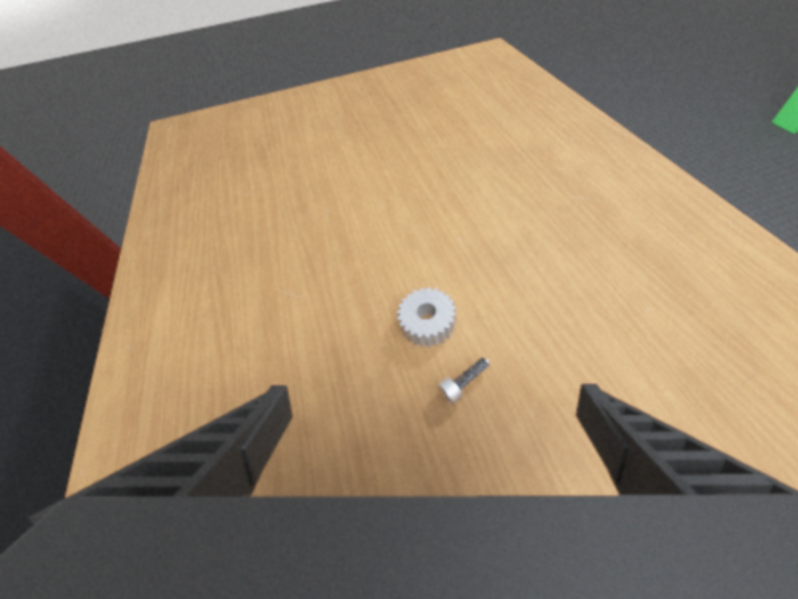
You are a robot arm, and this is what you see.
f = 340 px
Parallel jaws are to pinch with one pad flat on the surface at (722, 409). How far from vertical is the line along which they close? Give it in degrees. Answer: 0°
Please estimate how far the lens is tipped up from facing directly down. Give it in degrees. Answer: 36°
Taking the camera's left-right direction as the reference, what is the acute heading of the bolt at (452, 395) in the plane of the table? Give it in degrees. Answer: 35°
